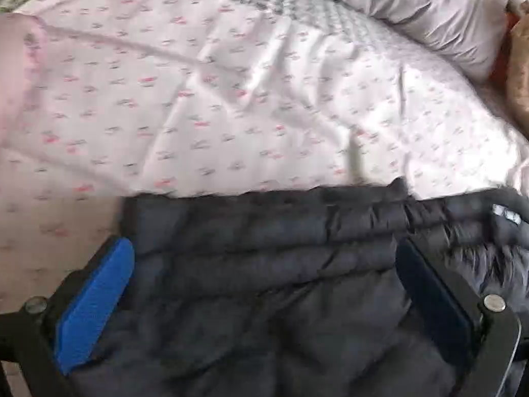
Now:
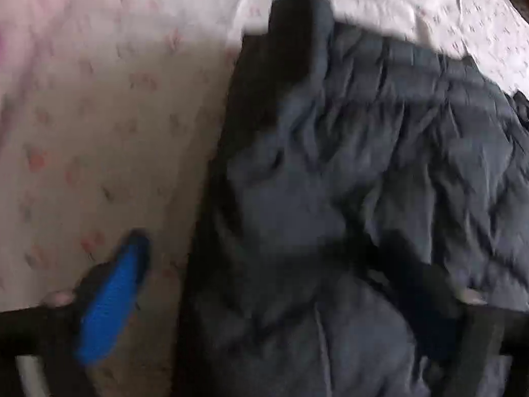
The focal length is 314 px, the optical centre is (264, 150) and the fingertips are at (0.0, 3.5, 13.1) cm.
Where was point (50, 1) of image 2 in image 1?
out of view
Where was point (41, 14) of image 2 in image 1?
out of view
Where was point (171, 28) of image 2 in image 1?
[82, 177]
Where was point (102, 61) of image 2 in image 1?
[21, 208]
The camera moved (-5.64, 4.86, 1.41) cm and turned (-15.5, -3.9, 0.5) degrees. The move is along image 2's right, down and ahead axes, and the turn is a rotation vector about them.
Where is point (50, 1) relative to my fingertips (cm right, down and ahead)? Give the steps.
Same point in image 1: out of view, so can't triangulate
Depth ~ 15.0 cm
Right of the camera ~ -13.9 cm
Down from the camera ~ -9.6 cm
Offset = (right, down, depth) - fingertips = (-13.9, -9.6, 15.0) - (0.0, 3.5, 13.1) = (-13.9, -13.1, 1.9) cm
Is that point where the fingertips would close? no
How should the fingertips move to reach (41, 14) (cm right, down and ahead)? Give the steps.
Same point in image 1: out of view, so can't triangulate
Depth ~ 14.4 cm
Right of the camera ~ -13.9 cm
Down from the camera ~ -8.5 cm
Offset = (right, down, depth) - fingertips = (-13.9, -8.5, 14.4) - (0.0, 3.5, 13.1) = (-13.9, -12.0, 1.3) cm
Is that point where the fingertips would close? no
